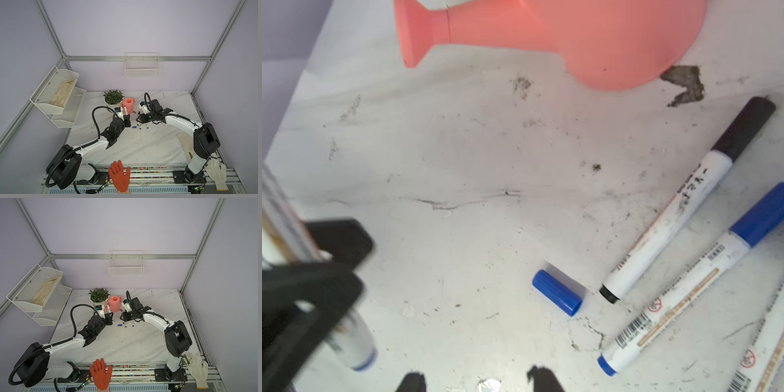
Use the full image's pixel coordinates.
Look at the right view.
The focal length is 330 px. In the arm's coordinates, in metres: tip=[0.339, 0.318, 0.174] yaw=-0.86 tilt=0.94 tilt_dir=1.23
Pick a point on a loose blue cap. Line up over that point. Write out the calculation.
Loose blue cap: pixel (557, 292)
Going straight down, the gripper lands at: (602, 344)
Error right in the picture ~ -0.023 m
Error up in the picture ~ 0.030 m
Picture right, in the arm's axes = (cos(yaw), sin(yaw)) = (cos(-0.86), sin(-0.86)) = (0.652, -0.758)
Picture up, in the arm's axes = (-sin(yaw), cos(yaw)) = (0.758, 0.652)
Move = error right * picture right + error up * picture up = -0.023 * (0.652, -0.758) + 0.030 * (0.758, 0.652) = (0.008, 0.037) m
Goal = tip + move = (0.339, 0.318) + (0.008, 0.037) = (0.347, 0.355) m
Distance to move = sqrt(0.008**2 + 0.037**2) = 0.038 m
Lined up to begin with (within 0.02 m)? 0.038 >= 0.02, so no
